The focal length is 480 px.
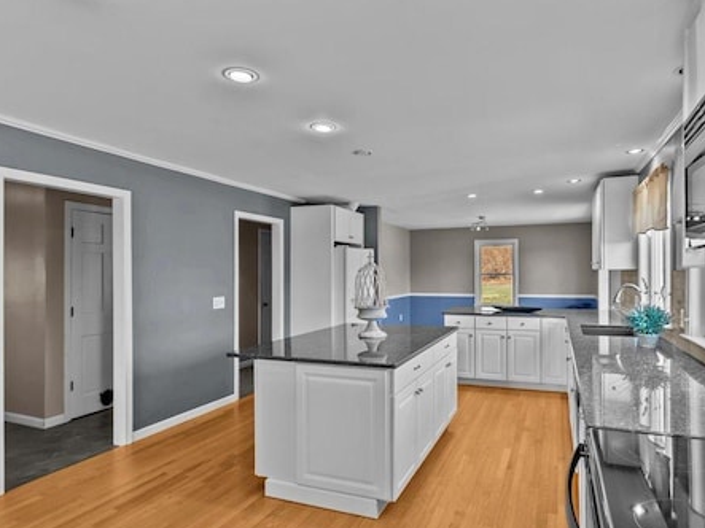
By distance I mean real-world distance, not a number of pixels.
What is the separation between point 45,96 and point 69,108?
0.20 meters

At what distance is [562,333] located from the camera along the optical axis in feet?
17.6

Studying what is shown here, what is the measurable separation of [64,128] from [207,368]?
2431mm

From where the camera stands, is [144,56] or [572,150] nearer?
[144,56]

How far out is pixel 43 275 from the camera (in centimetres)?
438

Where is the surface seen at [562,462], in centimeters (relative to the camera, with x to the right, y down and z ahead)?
(151, 143, 334)

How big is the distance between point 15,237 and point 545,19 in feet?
15.3

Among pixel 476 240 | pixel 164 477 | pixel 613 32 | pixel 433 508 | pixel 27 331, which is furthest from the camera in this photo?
pixel 476 240

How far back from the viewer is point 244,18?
5.98 feet

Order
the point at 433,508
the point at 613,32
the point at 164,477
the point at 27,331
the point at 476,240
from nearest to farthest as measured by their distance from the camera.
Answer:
the point at 613,32, the point at 433,508, the point at 164,477, the point at 27,331, the point at 476,240

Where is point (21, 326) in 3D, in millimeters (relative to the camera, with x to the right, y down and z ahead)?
(-2993, 578, 4491)

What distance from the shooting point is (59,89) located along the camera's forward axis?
2567 millimetres

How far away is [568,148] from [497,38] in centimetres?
197

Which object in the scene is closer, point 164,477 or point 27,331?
point 164,477

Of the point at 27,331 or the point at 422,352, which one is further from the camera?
the point at 27,331

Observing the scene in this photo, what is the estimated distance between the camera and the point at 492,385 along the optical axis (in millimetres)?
5749

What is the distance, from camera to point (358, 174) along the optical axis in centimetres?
453

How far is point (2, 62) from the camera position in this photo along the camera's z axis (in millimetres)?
2258

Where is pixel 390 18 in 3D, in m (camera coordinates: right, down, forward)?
(0.15, -0.90, 1.80)

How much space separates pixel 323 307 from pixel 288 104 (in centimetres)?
327

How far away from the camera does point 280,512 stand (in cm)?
271

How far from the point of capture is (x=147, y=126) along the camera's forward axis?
3.18 metres

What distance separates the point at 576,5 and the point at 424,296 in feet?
25.9
